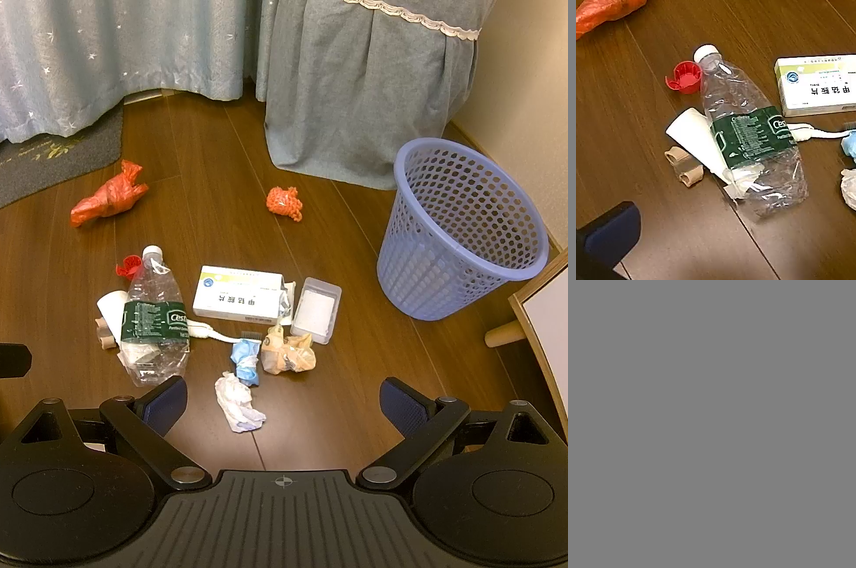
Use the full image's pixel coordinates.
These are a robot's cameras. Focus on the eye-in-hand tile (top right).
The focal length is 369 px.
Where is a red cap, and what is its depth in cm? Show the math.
Pixel: (684, 76)
Endpoints: (683, 61), (683, 93)
Size in pixels = 93 - 61 = 32 px
Actual size ≈ 4.1 cm
Distance from the camera = focal length × actual size / size in pixels = 369 × 4.1 / 32 = 47.3 cm
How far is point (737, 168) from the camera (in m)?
0.394
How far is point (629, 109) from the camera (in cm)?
43.9
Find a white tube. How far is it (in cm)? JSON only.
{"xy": [698, 143], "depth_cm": 39.7}
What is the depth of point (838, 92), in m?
0.467
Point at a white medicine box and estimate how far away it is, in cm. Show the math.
Pixel: (825, 86)
Endpoints: (826, 55), (832, 113)
Size in pixels = √((832 - 826)² + (113 - 55)²) = 58 px
Actual size ≈ 7.8 cm
Distance from the camera = focal length × actual size / size in pixels = 369 × 7.8 / 58 = 49.6 cm
